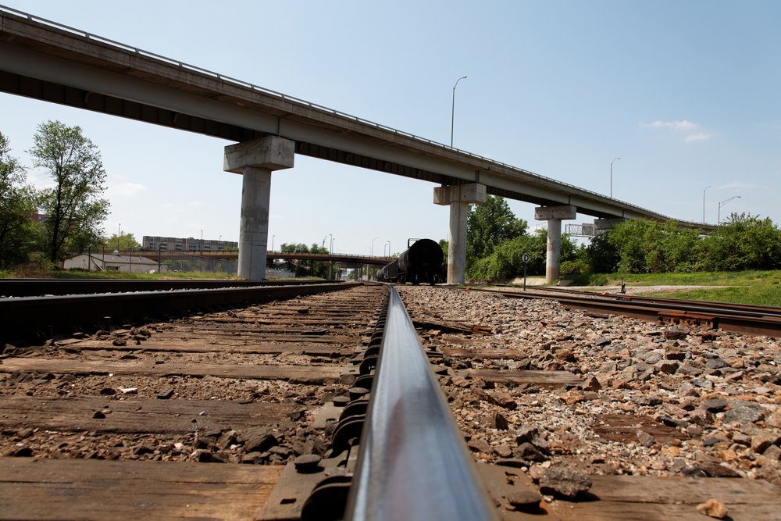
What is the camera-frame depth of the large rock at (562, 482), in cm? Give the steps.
Edge pixels: (540, 473), (592, 483)
Real size across the view: about 15.8 cm
Size in pixels = sqrt((592 - 540)^2 + (483 - 473)^2) = 53 px
Focal length: about 450 px
Distance from the camera = focal length * real size / size in pixels = 450 * 15.8 / 53 = 134.2 cm
